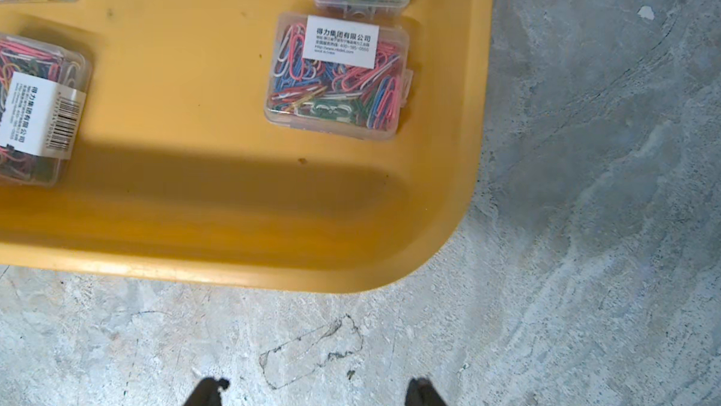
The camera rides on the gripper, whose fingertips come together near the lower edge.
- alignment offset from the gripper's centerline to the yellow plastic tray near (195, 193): 6.3cm to the left and 2.2cm down
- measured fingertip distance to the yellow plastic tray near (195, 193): 14.9cm
